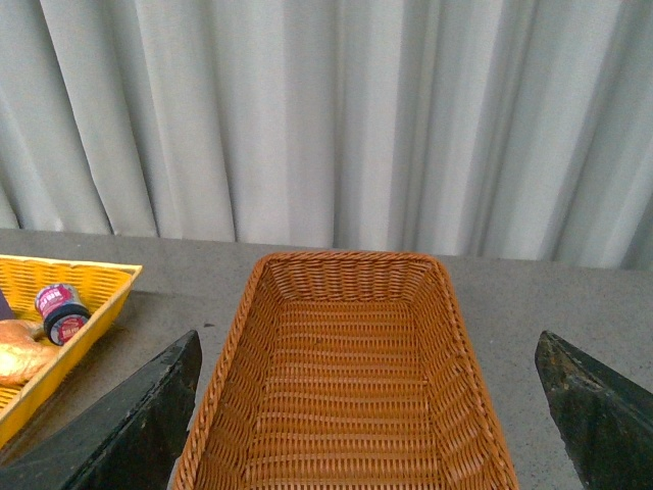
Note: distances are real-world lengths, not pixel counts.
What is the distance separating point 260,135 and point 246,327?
1.039 ft

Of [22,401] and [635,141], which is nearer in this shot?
[22,401]

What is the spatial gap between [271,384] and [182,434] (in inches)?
13.95

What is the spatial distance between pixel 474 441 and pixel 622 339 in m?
0.307

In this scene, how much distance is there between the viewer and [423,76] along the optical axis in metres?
0.568

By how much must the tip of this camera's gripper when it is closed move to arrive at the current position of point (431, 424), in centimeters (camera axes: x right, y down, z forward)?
(9.2, 14.4, 28.6)

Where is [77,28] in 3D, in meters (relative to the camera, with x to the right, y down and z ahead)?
(-0.336, -0.299, 0.541)

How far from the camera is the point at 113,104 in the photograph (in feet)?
1.989

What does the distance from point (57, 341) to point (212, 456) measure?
0.265m

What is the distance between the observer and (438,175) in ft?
2.091

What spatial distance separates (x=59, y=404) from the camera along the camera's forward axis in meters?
0.420

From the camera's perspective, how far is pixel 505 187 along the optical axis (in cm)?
64.5

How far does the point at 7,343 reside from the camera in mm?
426

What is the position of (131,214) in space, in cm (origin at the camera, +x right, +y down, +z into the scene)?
(-34.3, -6.2, 70.8)

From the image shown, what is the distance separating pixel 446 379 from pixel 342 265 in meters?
0.204

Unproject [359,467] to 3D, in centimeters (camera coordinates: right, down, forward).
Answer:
(2.8, 18.8, 35.0)

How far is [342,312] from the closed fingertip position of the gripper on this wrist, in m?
0.435

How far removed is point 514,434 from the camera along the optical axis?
0.385 meters

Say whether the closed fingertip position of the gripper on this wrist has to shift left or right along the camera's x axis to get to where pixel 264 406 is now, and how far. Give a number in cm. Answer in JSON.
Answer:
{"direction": "left", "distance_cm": 7.0}

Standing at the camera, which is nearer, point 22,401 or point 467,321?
point 22,401

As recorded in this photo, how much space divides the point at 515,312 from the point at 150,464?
554 millimetres

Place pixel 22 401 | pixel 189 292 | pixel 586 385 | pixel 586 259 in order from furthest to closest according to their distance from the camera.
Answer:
pixel 586 259, pixel 189 292, pixel 22 401, pixel 586 385

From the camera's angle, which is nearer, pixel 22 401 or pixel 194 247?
pixel 22 401

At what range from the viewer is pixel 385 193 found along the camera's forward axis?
638mm

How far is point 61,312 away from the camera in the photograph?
0.461 m

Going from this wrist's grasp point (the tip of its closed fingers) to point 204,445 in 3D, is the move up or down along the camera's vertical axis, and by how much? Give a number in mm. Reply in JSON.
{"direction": "down", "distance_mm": 128}

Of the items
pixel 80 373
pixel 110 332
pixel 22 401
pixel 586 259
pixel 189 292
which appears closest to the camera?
pixel 22 401
